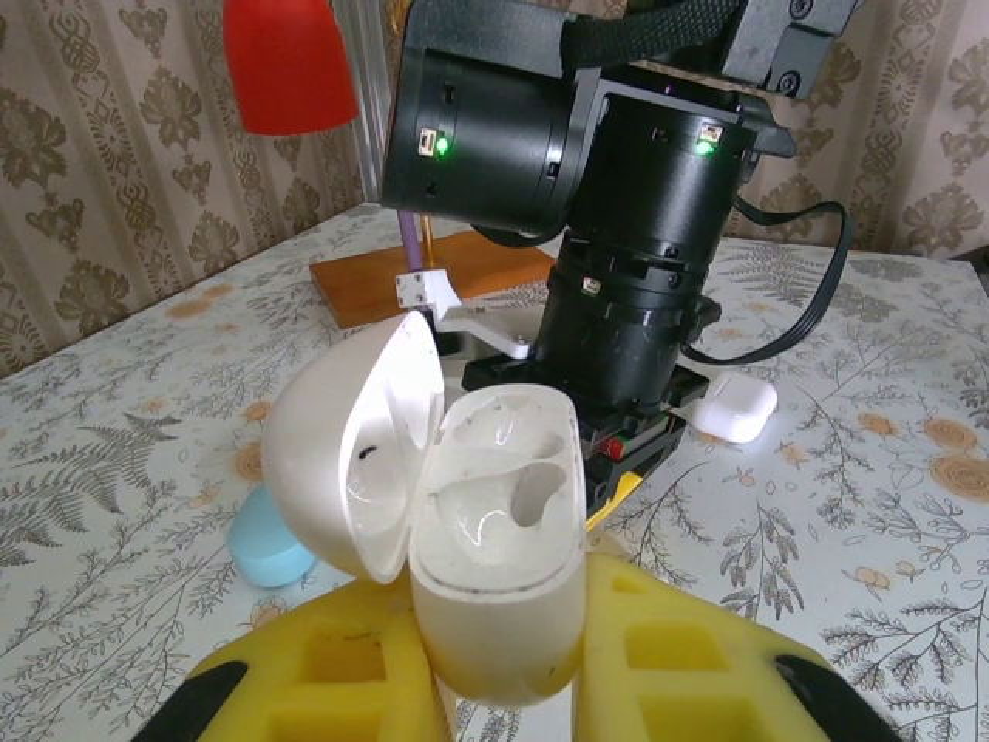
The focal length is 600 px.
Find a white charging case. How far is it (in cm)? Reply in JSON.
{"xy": [498, 527], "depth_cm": 7.3}
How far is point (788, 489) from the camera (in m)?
0.326
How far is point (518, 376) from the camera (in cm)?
24.1
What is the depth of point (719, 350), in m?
0.455
